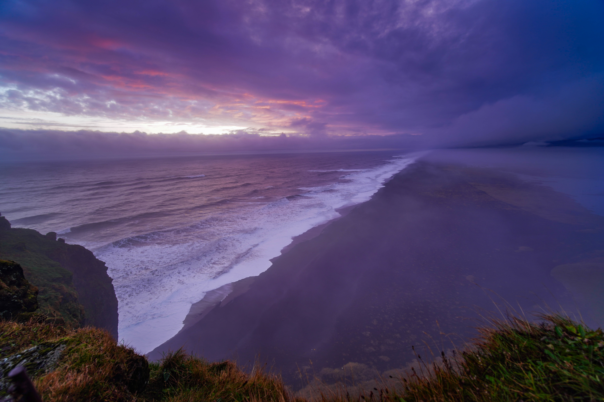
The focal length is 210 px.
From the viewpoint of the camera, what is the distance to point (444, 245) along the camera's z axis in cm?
1070

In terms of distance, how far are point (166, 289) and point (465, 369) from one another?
367 inches

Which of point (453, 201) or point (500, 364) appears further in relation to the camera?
point (453, 201)

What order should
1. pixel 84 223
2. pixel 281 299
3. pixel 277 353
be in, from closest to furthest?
1. pixel 277 353
2. pixel 281 299
3. pixel 84 223

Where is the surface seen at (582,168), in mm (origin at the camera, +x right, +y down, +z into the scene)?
(50053, -5845, 37906)

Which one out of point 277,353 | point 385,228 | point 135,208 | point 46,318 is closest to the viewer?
point 46,318

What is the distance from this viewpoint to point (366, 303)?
7297 mm

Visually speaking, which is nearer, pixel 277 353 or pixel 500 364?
pixel 500 364

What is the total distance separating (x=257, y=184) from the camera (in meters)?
33.4

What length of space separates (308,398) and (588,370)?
4.68 m

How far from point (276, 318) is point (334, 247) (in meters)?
5.26

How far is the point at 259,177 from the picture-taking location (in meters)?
41.2

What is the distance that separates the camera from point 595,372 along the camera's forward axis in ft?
5.70

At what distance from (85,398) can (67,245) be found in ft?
31.9

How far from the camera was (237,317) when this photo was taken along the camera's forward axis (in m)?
7.06

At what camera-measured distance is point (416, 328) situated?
6.18 m

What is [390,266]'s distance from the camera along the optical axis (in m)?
9.27

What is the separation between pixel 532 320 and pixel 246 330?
27.8 feet

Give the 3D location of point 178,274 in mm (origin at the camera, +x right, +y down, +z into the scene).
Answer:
(-5301, 3187, 9141)

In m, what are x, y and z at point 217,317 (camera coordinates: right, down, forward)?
(-2.80, 3.87, 7.05)

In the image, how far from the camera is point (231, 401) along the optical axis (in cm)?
293

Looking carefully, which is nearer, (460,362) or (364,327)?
(460,362)

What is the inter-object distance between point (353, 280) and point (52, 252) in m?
11.4
